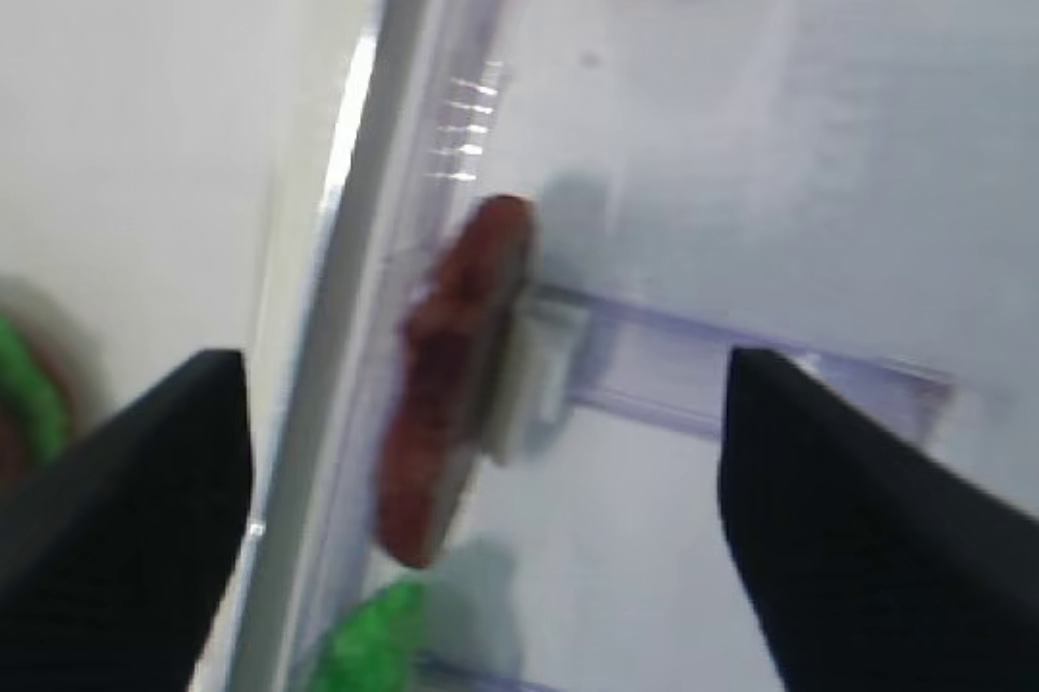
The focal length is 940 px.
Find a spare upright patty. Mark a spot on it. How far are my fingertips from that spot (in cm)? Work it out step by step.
Where the fingertips would meet: at (484, 410), depth ≈ 12.2 cm
Spare upright patty: at (453, 384), depth ≈ 19.8 cm
Ahead = object depth - fingertip depth = 19.8 - 12.2 = 7.6 cm
Right of the fingertips ≈ -0.7 cm
Down from the fingertips ≈ 1.0 cm
Straight-line distance = sqrt(ahead^2 + right^2 + down^2) = sqrt(7.6^2 + (-0.7)^2 + 1.0^2) = 7.7 cm
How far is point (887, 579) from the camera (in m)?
0.077
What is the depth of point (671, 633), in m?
0.293
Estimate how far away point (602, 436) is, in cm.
28.9
